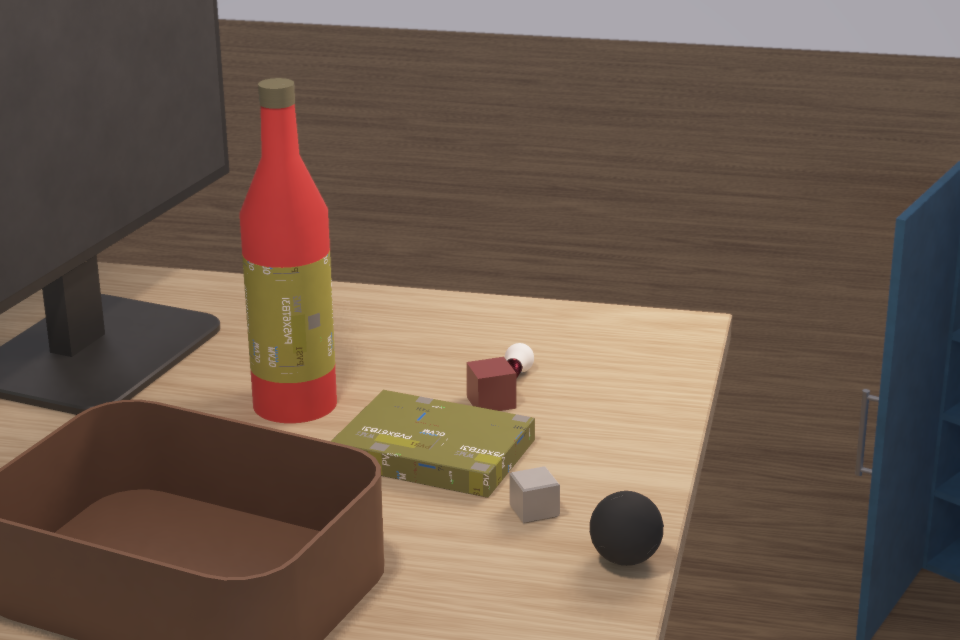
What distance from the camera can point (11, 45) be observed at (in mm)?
1508

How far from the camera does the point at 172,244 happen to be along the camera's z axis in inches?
174.13

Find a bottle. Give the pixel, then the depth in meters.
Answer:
(287, 273), 1.517 meters

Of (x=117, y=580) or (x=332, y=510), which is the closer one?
(x=117, y=580)

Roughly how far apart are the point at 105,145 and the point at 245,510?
42.0 centimetres

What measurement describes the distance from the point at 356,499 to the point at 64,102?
52.3cm

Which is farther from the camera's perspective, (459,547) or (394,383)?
(394,383)

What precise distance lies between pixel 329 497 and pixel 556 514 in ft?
0.602

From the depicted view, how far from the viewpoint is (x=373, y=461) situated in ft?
4.401

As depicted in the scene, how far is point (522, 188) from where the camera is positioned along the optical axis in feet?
15.614

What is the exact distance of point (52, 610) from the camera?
50.39 inches

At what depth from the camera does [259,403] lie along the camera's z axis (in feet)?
5.196

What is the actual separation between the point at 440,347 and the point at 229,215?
2.962 metres

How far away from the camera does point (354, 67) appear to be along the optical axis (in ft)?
18.982

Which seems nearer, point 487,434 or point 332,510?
point 332,510

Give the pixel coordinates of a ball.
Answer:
[626,528]

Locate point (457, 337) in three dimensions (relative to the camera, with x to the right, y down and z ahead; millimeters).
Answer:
(-22, 17, 1736)

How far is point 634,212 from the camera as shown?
15.067ft

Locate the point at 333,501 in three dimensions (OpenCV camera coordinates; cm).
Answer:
(-11.4, 14.2, 138.8)
